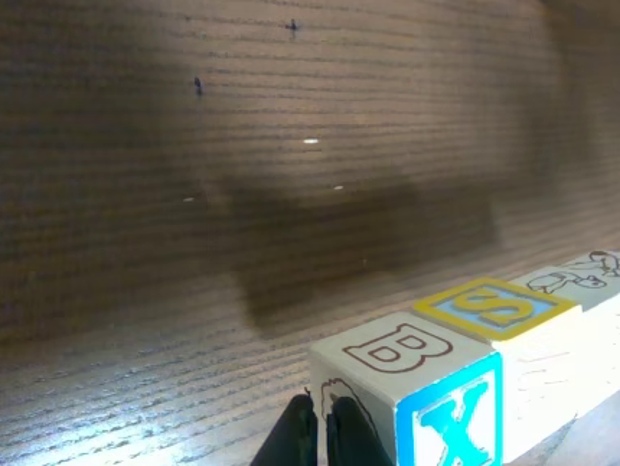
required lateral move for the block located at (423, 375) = Right.
